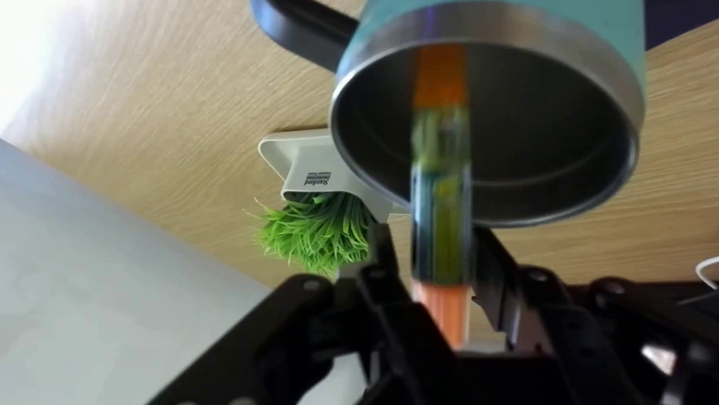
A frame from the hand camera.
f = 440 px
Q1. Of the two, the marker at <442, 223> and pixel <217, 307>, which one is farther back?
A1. pixel <217, 307>

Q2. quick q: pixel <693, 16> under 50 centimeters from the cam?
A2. yep

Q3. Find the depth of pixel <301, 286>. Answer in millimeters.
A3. 117

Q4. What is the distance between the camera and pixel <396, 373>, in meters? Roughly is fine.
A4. 0.09

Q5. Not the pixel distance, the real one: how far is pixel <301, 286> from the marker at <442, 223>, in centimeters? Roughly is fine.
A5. 5

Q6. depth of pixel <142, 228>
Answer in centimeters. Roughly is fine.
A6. 85

